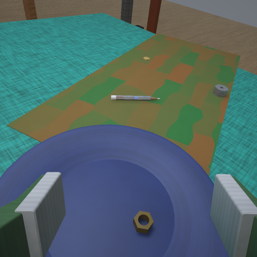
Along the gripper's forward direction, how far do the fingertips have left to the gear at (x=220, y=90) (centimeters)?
Approximately 39.1 cm.

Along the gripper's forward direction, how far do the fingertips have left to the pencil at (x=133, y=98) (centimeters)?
Approximately 33.3 cm.

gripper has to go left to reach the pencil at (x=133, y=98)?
Yes.

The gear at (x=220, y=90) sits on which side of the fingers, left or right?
right

